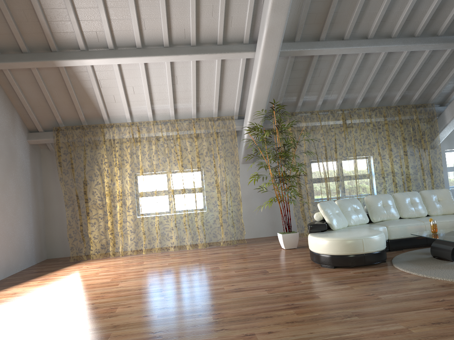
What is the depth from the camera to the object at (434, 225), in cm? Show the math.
Edges: (431, 218), (434, 234)
Real size across the line of sight ≈ 20.1 cm
Size in the image = sqrt((434 - 431)^2 + (234 - 218)^2) = 16 px
Focal length ≈ 390 px
Distance from the camera = focal length * real size / size in the image = 390 * 20.1 / 16 = 489.9 cm
